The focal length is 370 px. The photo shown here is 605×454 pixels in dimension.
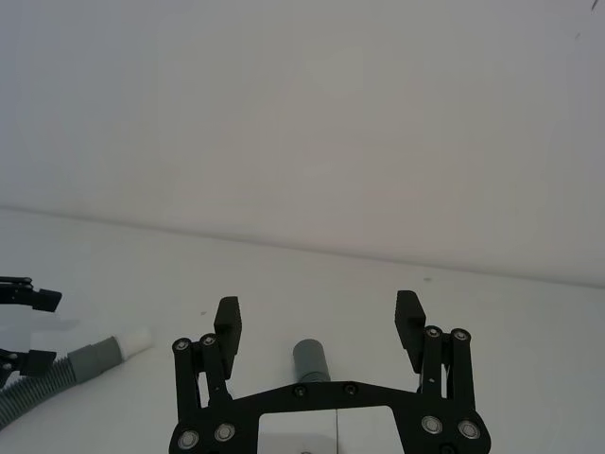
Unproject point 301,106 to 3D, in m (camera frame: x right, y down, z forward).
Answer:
(-0.004, -0.144, 0.443)

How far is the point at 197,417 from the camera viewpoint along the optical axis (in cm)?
10.7

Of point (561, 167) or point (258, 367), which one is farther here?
point (561, 167)

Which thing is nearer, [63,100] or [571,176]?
[571,176]

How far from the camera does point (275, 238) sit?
0.544 m

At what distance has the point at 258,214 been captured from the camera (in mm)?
532

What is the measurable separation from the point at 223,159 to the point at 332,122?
15.7 centimetres

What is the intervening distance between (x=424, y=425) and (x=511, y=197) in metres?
0.417

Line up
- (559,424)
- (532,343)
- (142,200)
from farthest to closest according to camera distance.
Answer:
(142,200) → (532,343) → (559,424)

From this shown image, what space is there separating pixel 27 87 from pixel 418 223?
1.840 feet

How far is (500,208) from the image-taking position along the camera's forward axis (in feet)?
1.500

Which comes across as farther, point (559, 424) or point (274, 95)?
point (274, 95)

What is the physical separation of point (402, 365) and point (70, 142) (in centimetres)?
53.5

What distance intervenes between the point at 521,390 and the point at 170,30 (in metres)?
0.526

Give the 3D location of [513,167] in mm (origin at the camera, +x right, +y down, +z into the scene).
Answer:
(244, -69, 430)

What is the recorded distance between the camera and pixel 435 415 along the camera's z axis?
0.346 ft

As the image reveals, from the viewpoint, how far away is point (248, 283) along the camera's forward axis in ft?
1.441

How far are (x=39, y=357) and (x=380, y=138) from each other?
0.391 meters

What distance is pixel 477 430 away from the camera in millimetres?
101

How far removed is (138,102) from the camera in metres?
0.486

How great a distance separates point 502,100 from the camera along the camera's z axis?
15.66 inches

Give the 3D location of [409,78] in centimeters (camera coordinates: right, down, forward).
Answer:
(11.5, -16.3, 40.4)

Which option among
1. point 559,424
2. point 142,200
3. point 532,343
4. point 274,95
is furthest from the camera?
point 142,200
